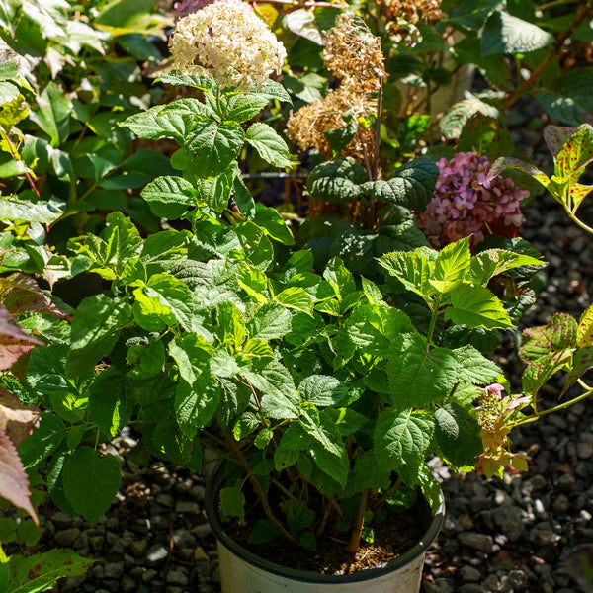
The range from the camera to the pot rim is 110.3 centimeters.
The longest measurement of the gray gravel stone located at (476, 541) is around 4.8 centimeters.
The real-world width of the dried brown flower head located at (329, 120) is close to 10.1 centimeters.
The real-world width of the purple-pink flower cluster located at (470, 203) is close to 13.3 centimeters.
